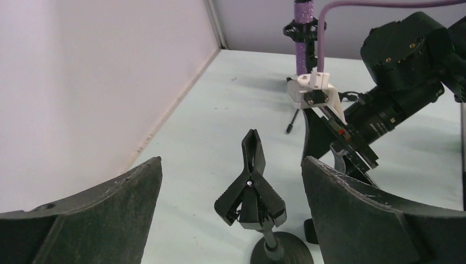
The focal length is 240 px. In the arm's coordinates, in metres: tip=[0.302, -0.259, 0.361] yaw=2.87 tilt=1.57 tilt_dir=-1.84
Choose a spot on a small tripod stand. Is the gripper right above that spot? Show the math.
Small tripod stand: pixel (280, 248)
Where the gripper would land: (246, 190)
Offset right in the picture ≈ 0.005 m
Offset up in the picture ≈ 0.000 m
Picture right, in the arm's axes = (cos(yaw), sin(yaw)) = (cos(2.87), sin(2.87)) = (-0.963, 0.268)
Picture up, in the arm's axes = (-sin(yaw), cos(yaw)) = (-0.268, -0.963)
Move = offset right · picture right + offset up · picture up = 0.005 · (-0.963, 0.268) + 0.000 · (-0.268, -0.963) = (-0.005, 0.001) m
Target = tip + move = (0.302, -0.259) + (-0.005, 0.001) = (0.297, -0.258) m
Length of the move = √((-0.005)² + 0.001²) = 0.005 m
Lined up (within 0.02 m)? 0.005 < 0.02, so yes
